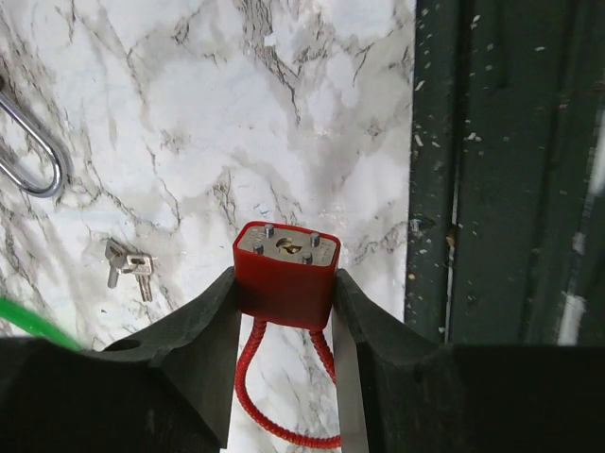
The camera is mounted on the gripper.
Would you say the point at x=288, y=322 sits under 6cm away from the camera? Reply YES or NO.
NO
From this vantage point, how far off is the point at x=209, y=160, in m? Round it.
I'd say 0.23m.
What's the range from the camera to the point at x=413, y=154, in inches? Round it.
It's 8in away.
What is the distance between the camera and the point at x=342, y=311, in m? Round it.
Roughly 0.10m.
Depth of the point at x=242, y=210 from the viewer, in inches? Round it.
It's 9in away.
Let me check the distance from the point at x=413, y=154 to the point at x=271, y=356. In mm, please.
I'd say 174mm.
